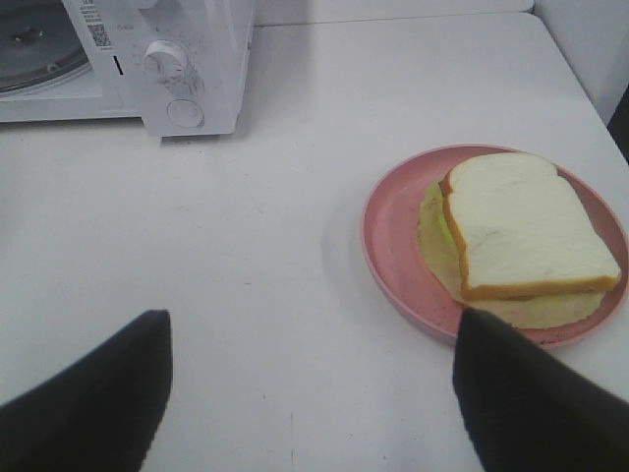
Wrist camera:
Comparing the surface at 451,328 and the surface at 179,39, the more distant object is the surface at 179,39.
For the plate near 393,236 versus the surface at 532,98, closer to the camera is the plate near 393,236.
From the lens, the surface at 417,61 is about 0.619 meters away.
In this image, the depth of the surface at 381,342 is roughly 0.380 meters.
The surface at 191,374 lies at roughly 0.372 meters from the camera.
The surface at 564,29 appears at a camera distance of 0.618 meters.
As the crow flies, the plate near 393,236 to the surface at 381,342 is 0.099 meters.
